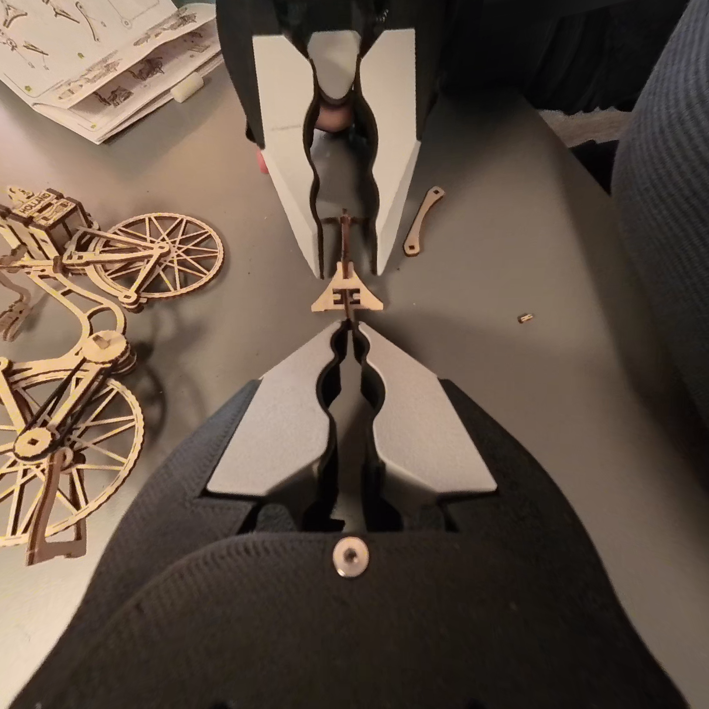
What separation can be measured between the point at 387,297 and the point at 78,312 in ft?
0.518

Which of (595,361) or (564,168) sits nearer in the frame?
(595,361)

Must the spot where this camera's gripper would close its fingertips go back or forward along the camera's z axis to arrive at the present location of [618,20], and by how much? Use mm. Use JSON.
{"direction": "forward", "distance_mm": 37}

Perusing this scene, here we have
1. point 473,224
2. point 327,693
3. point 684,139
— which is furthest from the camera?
point 473,224

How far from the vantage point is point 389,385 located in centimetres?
9.4

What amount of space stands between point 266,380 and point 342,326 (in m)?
0.044

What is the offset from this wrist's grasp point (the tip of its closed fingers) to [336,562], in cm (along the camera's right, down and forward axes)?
(-0.3, 5.0, -10.3)

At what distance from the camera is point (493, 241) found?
183mm

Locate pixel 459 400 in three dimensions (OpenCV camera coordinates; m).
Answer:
(0.031, 0.014, 0.088)

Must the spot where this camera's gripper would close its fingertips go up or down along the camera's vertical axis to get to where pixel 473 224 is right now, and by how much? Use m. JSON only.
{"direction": "up", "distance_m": 0.067}

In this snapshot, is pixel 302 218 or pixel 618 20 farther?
pixel 618 20

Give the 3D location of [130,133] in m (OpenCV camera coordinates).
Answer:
(-0.172, -0.170, 0.228)

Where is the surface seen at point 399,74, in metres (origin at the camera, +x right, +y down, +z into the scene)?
(0.020, -0.125, 0.133)

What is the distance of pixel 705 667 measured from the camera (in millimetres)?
111

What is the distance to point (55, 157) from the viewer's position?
0.727ft

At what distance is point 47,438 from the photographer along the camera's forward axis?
11.4cm

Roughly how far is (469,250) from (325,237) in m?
0.089

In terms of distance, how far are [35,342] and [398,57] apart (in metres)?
0.238

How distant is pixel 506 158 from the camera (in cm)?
20.6

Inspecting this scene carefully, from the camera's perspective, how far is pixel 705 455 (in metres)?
0.136

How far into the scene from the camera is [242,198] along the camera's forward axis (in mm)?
202

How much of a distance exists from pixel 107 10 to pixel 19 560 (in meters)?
0.412

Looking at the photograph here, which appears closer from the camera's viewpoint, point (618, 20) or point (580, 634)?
point (580, 634)

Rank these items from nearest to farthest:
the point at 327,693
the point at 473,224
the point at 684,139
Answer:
the point at 327,693, the point at 684,139, the point at 473,224

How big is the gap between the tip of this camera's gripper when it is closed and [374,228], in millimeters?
51

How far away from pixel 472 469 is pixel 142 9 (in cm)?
44.8

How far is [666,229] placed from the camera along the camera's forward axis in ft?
0.443
